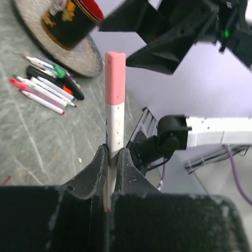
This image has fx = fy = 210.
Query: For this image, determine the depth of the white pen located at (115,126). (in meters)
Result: 0.124 m.
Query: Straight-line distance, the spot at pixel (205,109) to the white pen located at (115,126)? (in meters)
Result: 0.702 m.
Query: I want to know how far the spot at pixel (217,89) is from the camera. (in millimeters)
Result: 719 mm.
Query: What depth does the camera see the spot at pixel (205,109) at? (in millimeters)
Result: 758 mm.
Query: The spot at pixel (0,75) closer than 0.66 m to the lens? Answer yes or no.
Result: Yes.
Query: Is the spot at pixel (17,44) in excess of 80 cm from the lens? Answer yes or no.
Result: No.
